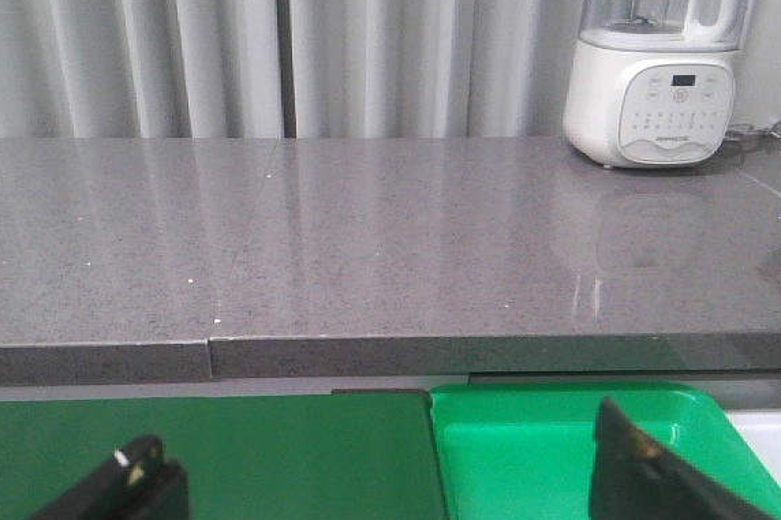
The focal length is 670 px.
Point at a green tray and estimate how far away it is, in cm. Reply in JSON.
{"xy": [515, 445], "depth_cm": 59.5}
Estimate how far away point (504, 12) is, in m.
1.083
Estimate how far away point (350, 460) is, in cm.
47.6
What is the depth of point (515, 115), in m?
1.141
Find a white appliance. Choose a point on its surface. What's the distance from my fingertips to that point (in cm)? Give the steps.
Where the fingertips would meet: pixel (387, 478), depth: about 11.7 cm
White appliance: pixel (651, 90), depth: about 89.7 cm
Forward = object depth - fingertip depth = 89.7 - 11.7 = 78.0 cm
Right of the fingertips: about 37.0 cm
Down from the fingertips: about -30.1 cm
Straight-line distance = sqrt(forward^2 + right^2 + down^2) = sqrt(78.0^2 + 37.0^2 + (-30.1)^2) = 91.4 cm
